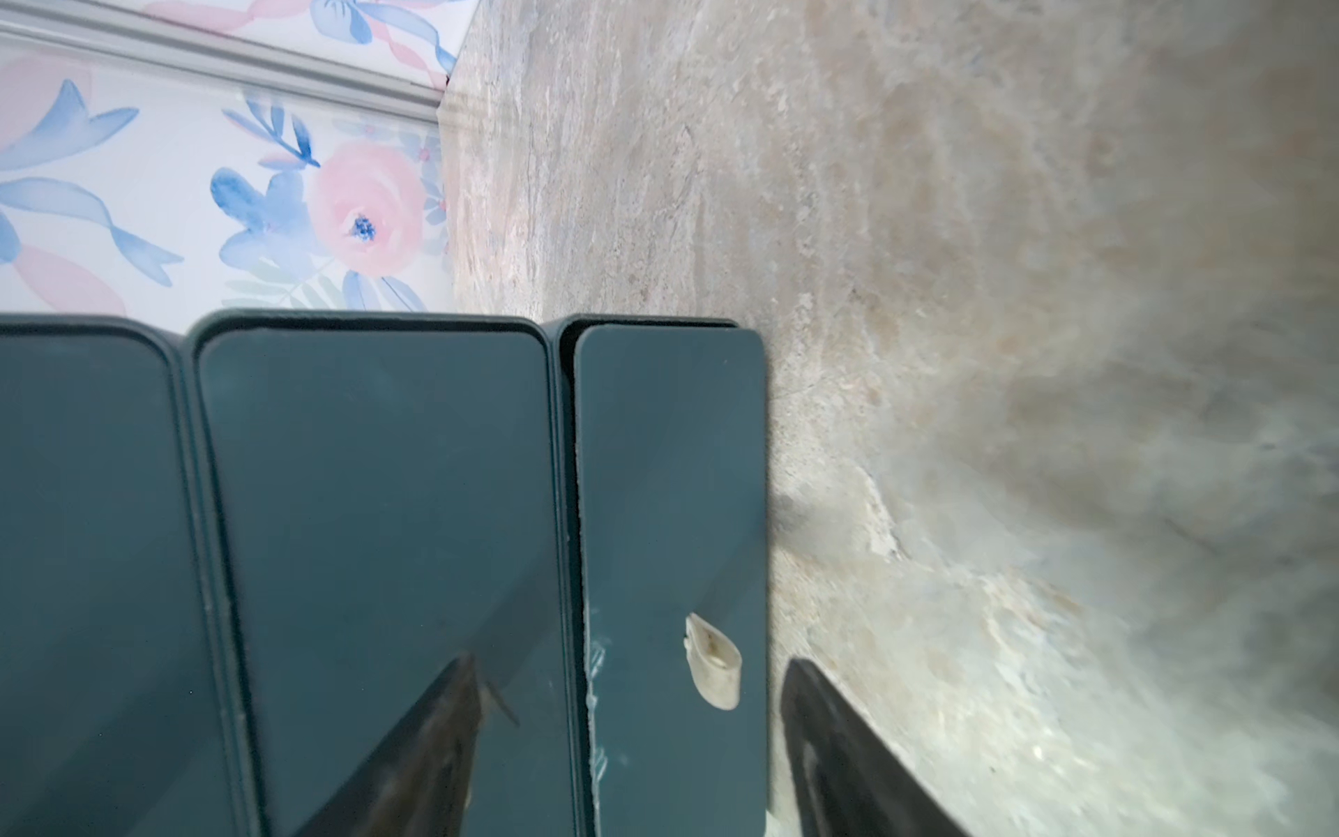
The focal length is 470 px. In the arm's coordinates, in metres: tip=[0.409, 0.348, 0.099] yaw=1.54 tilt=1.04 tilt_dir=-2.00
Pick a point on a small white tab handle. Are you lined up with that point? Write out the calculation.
Small white tab handle: pixel (713, 660)
Where the gripper would land if lowered straight down: (877, 585)
Error right in the picture ≈ -0.024 m
Error up in the picture ≈ -0.022 m
Picture right, in the arm's axes = (cos(yaw), sin(yaw)) = (cos(1.54), sin(1.54)) = (0.031, 1.000)
Picture up, in the arm's axes = (-sin(yaw), cos(yaw)) = (-1.000, 0.031)
Move = error right × picture right + error up × picture up = -0.024 × (0.031, 1.000) + (-0.022) × (-1.000, 0.031) = (0.021, -0.025) m
Goal = tip + move = (0.409, 0.348) + (0.021, -0.025) = (0.430, 0.323) m
Distance to move = √(0.021² + (-0.025)²) = 0.033 m
Lined up (within 0.02 m)? 0.033 ≥ 0.02, so no
